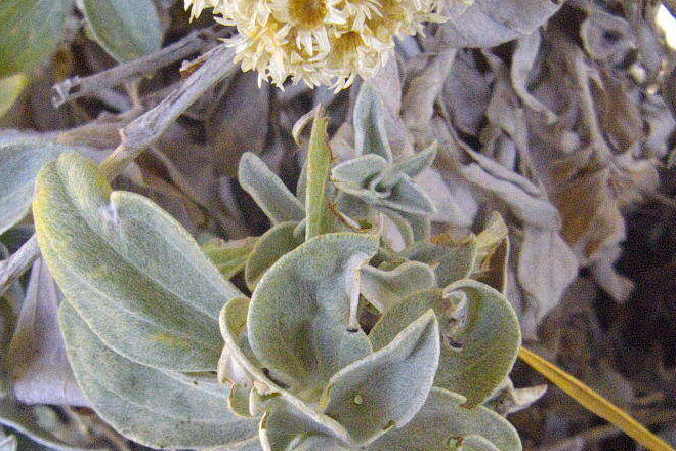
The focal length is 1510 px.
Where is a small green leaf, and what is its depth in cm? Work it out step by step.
Position in the image: (129, 269)
Opposite edges: (42, 169), (214, 368)
Span in pixels = sqrt((214 - 42)**2 + (368 - 169)**2) = 263 px
True span ~ 3.5 cm
Depth = focal length * true span / span in pixels = 1510 * 3.5 / 263 = 20.1 cm
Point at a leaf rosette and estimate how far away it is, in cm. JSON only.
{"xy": [293, 378], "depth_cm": 20.5}
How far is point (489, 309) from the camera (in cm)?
21.1
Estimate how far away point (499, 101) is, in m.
0.258
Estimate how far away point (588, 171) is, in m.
0.275
